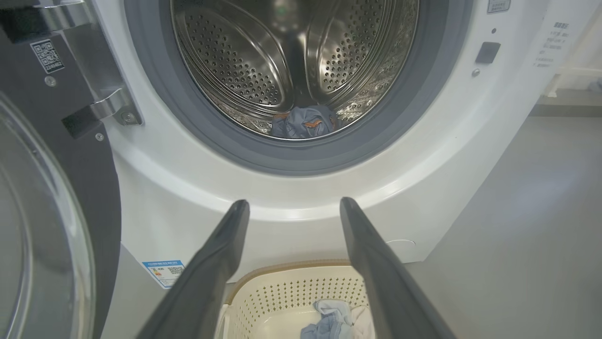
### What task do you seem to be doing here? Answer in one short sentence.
I seem to be moving laundry between the washing machine and the basket.

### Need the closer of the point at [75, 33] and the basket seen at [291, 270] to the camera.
point at [75, 33]

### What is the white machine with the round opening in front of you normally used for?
Washing clothes

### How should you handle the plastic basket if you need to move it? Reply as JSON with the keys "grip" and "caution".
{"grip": "hold it firmly by the rim", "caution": "keep it level so nothing inside falls out"}

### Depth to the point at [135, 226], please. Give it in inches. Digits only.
12.3

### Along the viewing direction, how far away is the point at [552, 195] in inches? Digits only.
27.2

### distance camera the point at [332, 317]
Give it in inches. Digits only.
16.3

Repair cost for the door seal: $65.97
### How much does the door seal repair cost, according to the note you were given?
$65.97

